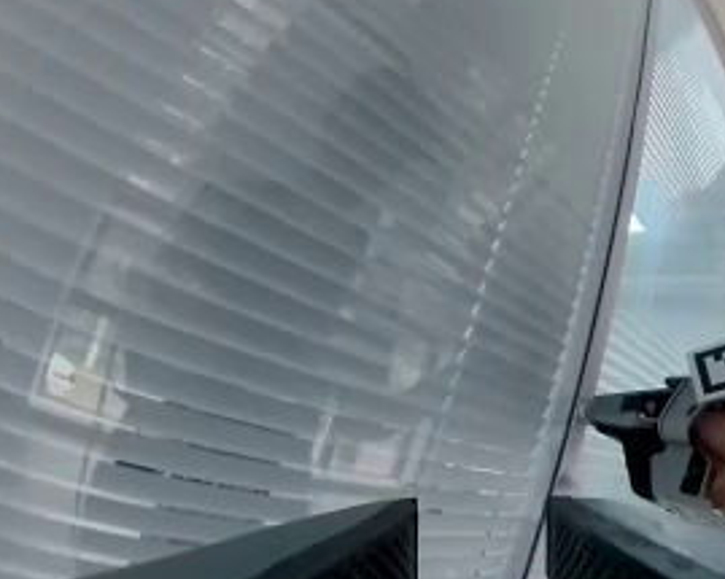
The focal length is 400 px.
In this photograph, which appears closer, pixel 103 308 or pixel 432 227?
pixel 103 308

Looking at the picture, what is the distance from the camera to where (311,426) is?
276mm

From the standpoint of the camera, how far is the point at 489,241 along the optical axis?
34.9 centimetres

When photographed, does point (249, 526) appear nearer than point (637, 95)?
Yes

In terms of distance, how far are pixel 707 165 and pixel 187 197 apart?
92.3cm

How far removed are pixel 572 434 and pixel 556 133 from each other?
34.1 centimetres

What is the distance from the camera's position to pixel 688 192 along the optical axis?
0.571m

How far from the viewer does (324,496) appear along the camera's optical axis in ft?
0.912

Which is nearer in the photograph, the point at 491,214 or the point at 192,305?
the point at 192,305

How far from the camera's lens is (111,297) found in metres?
0.227

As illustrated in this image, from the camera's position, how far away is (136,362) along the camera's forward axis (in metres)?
0.231

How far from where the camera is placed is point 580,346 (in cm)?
40.3

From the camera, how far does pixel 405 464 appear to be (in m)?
0.308

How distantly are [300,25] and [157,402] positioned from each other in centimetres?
26.2

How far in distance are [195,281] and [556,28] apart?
46.6 centimetres

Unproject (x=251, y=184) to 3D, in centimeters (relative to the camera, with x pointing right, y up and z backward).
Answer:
(-7.1, 6.6, -26.2)

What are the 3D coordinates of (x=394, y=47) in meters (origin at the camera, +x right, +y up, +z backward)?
(0.018, 0.196, -0.307)

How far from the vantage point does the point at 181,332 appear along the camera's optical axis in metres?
0.243

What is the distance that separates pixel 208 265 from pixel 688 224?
737mm

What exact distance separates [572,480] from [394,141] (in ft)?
1.326

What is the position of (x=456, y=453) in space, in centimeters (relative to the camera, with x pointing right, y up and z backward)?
(7.6, -14.3, -33.0)
